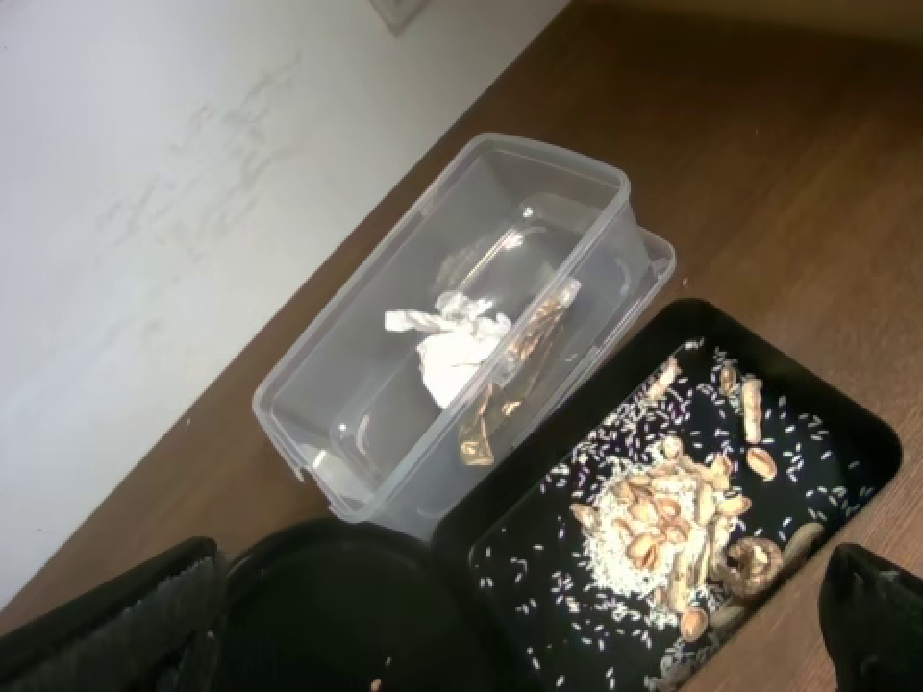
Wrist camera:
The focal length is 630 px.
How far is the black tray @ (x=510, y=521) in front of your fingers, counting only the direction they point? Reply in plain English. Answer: Along where the gripper points, the separation between its tips and the black tray @ (x=510, y=521) is 30.0 cm.
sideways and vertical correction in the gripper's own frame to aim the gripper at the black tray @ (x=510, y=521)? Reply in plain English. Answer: Aligning the claw with the black tray @ (x=510, y=521) in the tool frame takes 0.9 cm left and 24.5 cm down.
